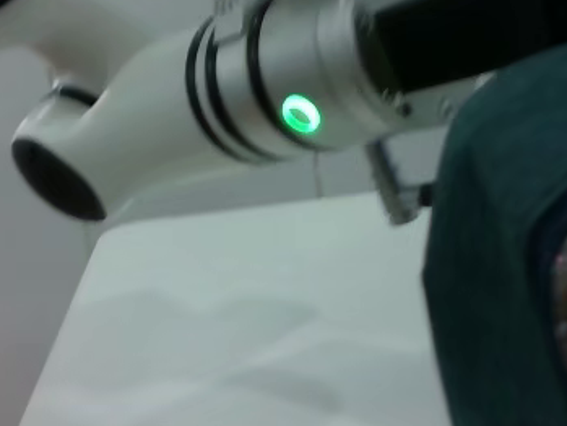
which nearer the spot at pixel [315, 363] or the spot at pixel [267, 178] = the spot at pixel [315, 363]
the spot at pixel [244, 402] camera range = 48.0 centimetres
the spot at pixel [216, 197] distance from lens = 136.8 centimetres
